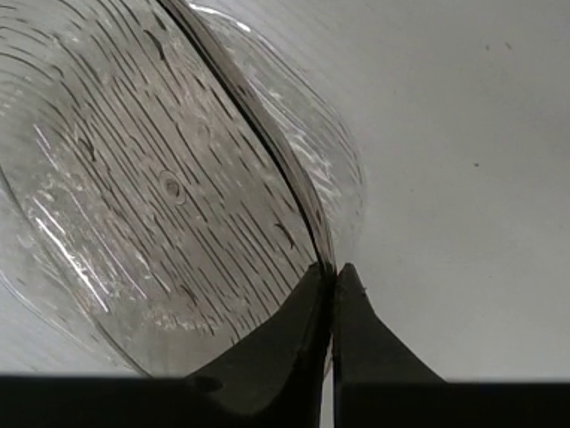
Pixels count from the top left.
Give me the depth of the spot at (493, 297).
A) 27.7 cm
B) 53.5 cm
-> A) 27.7 cm
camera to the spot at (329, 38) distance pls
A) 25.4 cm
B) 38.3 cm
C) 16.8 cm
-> A) 25.4 cm
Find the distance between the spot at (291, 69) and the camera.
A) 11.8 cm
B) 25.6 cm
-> B) 25.6 cm
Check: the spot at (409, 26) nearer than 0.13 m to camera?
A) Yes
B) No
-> B) No
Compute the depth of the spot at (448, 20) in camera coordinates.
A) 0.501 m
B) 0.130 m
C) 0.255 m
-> C) 0.255 m
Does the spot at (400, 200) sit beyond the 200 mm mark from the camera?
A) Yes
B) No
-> A) Yes
